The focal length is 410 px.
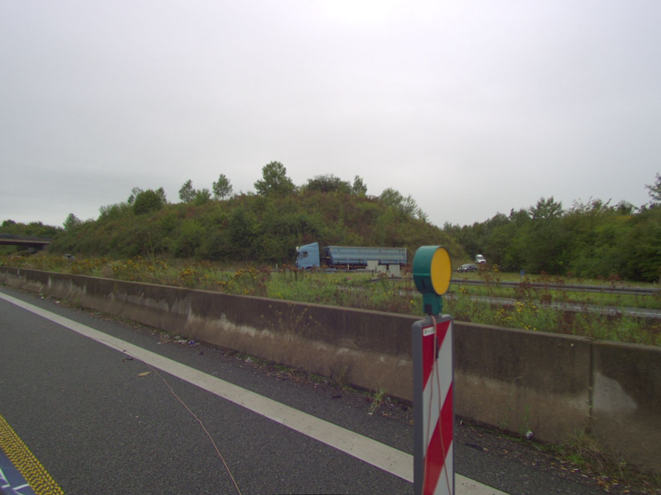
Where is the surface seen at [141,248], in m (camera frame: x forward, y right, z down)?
(71.16, -33.37, 0.17)

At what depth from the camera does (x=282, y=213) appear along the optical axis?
69840mm

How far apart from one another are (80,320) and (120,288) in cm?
103

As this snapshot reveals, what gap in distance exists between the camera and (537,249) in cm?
3874

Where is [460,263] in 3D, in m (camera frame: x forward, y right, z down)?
(72.92, 22.52, 2.78)

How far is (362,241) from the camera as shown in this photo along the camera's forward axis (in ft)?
208

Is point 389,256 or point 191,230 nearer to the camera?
point 389,256

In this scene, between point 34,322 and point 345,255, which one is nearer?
point 34,322

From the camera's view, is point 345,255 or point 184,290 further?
point 345,255

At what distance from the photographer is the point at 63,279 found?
12.6 metres

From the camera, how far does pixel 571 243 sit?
37.6 meters

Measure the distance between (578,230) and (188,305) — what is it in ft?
129

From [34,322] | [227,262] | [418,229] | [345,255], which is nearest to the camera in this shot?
[34,322]

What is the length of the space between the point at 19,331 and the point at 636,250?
34.1 m

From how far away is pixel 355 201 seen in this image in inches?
3158

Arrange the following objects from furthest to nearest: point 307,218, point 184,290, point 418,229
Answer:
point 418,229 → point 307,218 → point 184,290

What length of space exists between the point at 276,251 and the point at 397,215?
27.2m

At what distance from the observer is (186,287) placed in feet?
28.6

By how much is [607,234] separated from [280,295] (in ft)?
125

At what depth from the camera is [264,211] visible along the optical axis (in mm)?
70191

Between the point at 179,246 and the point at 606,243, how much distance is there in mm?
54558

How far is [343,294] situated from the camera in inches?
251

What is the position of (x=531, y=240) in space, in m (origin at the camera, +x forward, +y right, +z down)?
(41.74, 19.89, -0.68)
